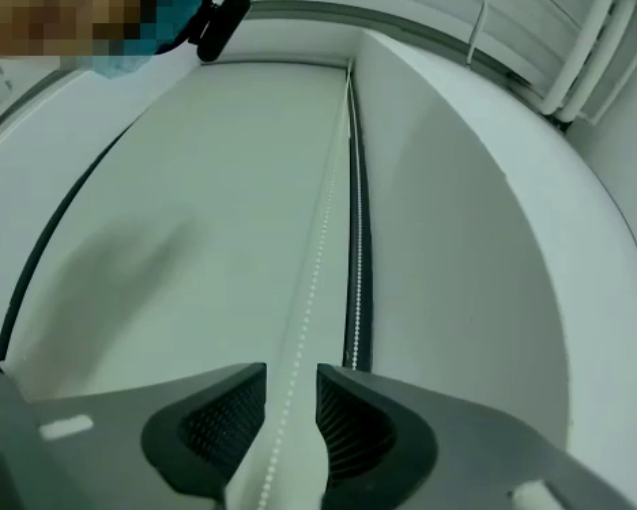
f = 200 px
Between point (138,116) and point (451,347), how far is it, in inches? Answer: 37.6 inches.
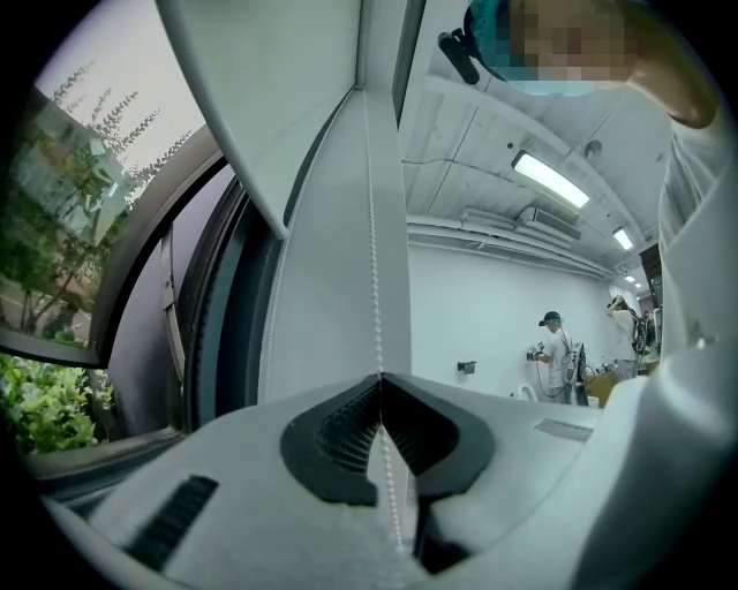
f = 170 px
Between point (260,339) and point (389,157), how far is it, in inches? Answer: 19.8 inches.
